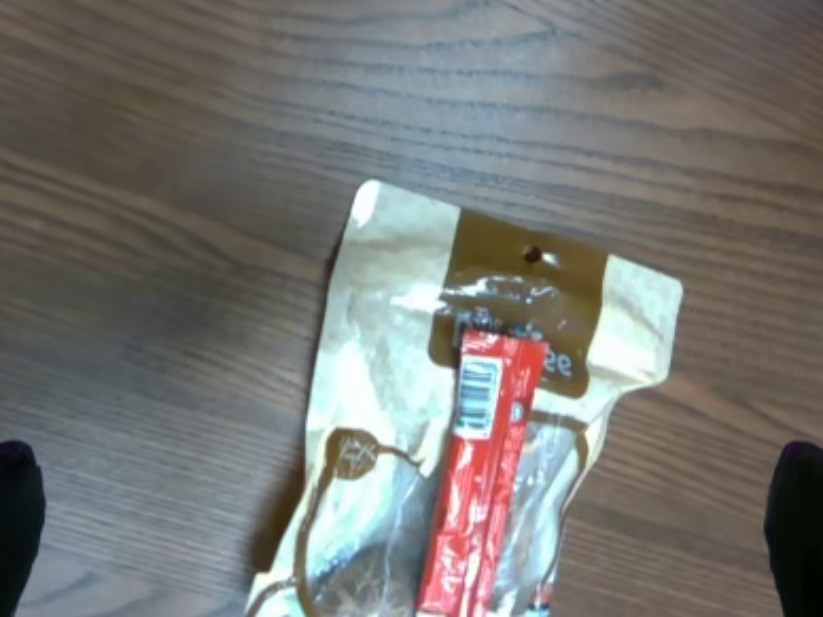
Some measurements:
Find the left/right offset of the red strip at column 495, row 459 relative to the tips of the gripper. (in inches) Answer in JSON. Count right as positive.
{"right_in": 1.6}
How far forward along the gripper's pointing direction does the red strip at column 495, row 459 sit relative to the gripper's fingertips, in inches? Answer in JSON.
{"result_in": 5.3}
